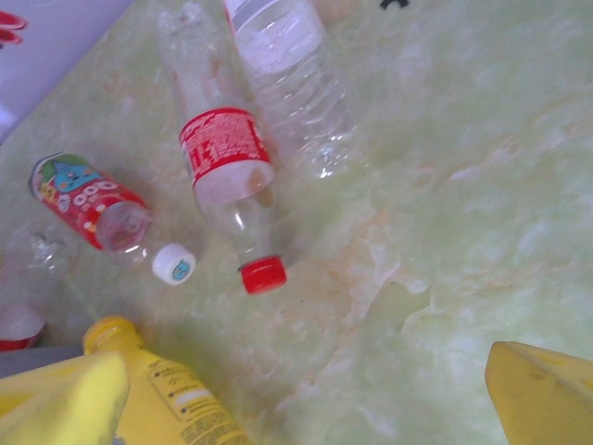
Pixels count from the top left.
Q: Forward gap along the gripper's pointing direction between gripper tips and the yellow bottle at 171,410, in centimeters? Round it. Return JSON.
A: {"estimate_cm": 10}
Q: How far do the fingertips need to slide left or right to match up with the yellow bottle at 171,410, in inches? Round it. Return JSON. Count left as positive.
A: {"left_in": 3}
